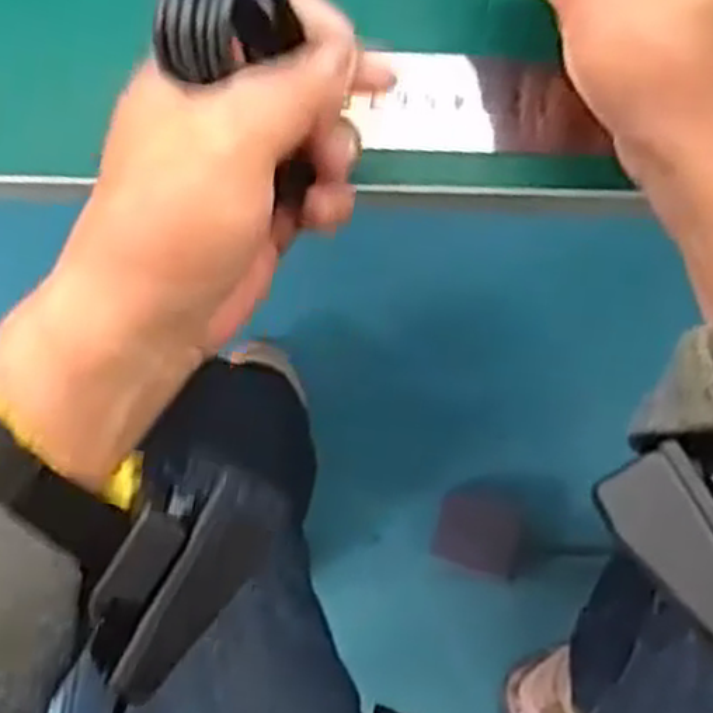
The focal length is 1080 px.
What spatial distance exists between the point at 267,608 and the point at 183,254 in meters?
0.318

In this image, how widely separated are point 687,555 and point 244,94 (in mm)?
171

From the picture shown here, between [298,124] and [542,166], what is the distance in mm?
108

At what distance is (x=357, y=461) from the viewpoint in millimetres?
1121

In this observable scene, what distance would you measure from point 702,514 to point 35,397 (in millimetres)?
181

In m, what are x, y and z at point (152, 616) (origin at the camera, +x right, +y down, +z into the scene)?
(-0.057, 0.072, 0.298)

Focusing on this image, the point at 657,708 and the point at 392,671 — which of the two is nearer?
the point at 657,708

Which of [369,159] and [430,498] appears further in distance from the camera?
[430,498]

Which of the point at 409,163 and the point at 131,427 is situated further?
the point at 409,163

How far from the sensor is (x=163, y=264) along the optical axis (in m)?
0.283

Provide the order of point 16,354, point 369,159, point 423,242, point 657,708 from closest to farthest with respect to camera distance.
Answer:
point 16,354, point 369,159, point 657,708, point 423,242

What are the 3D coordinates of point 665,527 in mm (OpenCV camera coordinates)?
(85, 47, 302)

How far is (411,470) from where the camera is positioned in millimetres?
1113

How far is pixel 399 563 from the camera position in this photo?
1110 millimetres

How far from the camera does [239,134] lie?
0.280 metres

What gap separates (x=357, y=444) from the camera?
3.679 feet

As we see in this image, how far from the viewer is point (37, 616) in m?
0.288

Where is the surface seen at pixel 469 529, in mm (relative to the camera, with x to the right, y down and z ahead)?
(113, 174, 1092)

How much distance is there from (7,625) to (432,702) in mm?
849

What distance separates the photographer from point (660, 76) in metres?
0.308

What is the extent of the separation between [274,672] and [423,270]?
61.8 cm

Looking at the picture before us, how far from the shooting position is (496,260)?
1.073m

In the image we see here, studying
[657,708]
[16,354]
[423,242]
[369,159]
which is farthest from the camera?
[423,242]
